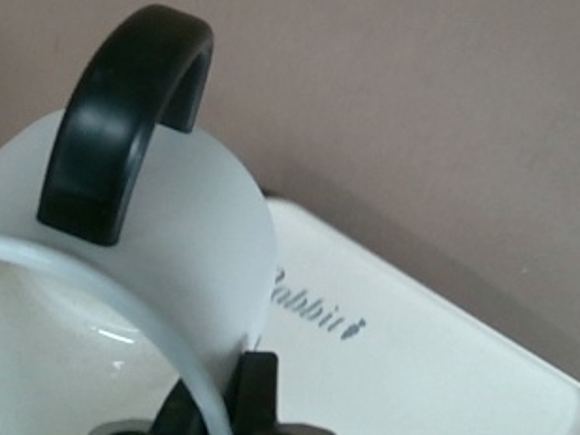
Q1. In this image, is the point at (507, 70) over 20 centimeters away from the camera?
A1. yes

